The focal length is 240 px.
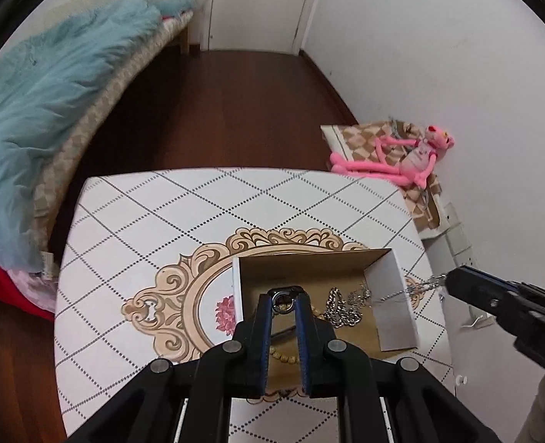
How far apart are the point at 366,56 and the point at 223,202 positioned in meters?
1.265

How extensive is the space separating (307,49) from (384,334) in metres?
2.336

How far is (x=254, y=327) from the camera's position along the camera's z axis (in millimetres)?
92

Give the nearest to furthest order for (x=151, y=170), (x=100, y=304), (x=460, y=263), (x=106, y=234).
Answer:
(x=100, y=304)
(x=106, y=234)
(x=460, y=263)
(x=151, y=170)

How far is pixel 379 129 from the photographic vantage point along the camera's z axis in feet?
2.714

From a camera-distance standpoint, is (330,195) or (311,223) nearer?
(311,223)

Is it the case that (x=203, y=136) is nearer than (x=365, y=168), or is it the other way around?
(x=365, y=168)

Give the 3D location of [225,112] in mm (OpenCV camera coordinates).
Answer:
(-254, -592, 1166)

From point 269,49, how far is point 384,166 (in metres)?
1.870

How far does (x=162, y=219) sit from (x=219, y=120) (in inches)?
38.70

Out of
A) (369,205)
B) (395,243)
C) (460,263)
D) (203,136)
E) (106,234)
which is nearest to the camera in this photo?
(106,234)

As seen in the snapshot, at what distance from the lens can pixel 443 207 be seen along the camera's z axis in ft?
2.225

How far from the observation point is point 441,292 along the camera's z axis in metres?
0.596

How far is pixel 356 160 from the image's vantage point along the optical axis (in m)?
0.762

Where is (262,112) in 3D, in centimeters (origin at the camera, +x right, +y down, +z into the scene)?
(-5.7, -61.0, 122.0)

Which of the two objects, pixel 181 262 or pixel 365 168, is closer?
pixel 181 262

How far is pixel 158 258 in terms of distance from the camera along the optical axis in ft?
0.867

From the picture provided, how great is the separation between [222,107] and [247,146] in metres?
0.366

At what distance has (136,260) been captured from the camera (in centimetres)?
25.8

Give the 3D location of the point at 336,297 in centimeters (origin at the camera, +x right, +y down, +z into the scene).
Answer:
(7.8, 9.3, 27.2)

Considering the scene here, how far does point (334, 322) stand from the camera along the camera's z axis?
25.4 cm

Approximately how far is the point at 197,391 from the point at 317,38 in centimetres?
221.6

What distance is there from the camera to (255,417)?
0.186 metres
